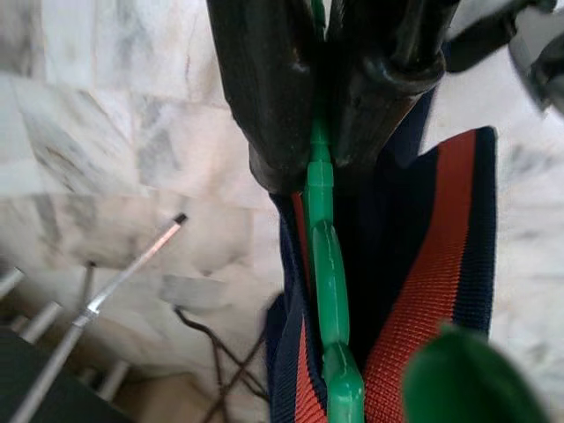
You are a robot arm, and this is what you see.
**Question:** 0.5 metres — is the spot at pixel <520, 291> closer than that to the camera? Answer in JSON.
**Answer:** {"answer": false}

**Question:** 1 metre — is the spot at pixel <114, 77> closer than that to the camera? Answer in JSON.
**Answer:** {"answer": true}

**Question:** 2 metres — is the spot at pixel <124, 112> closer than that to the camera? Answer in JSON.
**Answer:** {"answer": true}

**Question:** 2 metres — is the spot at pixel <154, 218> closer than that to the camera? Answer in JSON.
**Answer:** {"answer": true}

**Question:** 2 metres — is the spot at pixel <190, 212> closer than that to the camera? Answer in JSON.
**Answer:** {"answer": true}

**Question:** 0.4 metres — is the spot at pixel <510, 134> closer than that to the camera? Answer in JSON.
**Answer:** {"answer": false}

